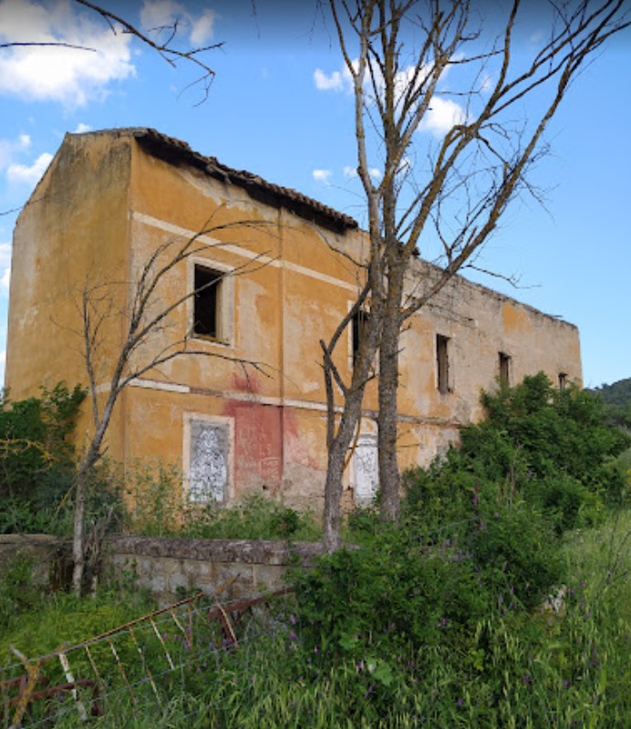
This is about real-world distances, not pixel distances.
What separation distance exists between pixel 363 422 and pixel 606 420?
318 inches

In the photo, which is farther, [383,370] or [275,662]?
[383,370]

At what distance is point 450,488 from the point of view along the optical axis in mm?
12430

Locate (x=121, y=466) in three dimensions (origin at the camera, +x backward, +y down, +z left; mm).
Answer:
(-9977, 1495, 2837)

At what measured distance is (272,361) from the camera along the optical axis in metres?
12.6

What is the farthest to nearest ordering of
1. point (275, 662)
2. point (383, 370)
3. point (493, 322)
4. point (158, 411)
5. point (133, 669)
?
point (493, 322)
point (158, 411)
point (383, 370)
point (133, 669)
point (275, 662)

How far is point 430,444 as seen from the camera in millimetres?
15961

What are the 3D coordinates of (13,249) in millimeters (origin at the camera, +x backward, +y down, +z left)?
(-14211, -2396, 6304)

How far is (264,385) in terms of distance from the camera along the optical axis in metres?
12.4

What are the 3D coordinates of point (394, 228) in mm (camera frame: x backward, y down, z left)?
(-5984, -1193, -693)

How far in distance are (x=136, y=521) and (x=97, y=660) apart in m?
4.50

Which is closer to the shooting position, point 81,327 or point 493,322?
point 81,327

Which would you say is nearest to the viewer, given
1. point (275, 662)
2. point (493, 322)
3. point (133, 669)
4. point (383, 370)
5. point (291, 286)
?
point (275, 662)

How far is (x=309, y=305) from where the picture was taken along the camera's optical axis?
13.5 meters

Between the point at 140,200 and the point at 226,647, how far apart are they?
830cm

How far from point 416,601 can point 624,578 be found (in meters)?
2.35

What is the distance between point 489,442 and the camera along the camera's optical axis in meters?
16.0

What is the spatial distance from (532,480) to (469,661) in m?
8.70

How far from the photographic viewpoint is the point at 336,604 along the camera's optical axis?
3730 mm

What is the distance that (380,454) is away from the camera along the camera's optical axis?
5.80 meters

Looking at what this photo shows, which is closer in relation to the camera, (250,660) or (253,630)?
(250,660)

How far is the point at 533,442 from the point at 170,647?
12.7 metres

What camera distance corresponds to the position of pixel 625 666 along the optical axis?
3945 mm
